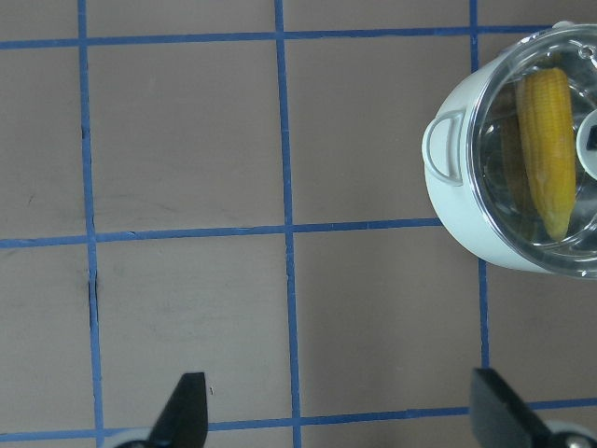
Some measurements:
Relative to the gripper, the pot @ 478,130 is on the right.
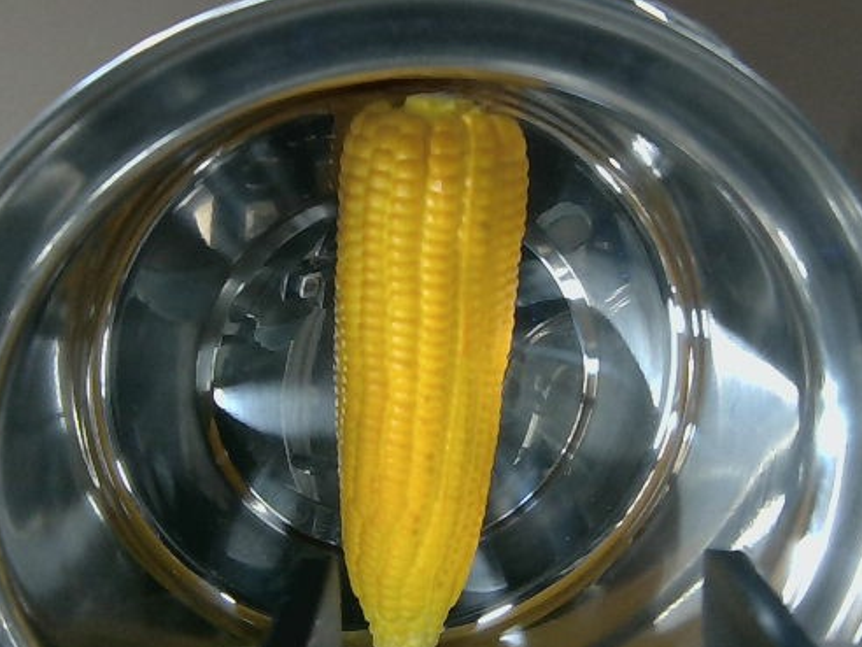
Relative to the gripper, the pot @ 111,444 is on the left.
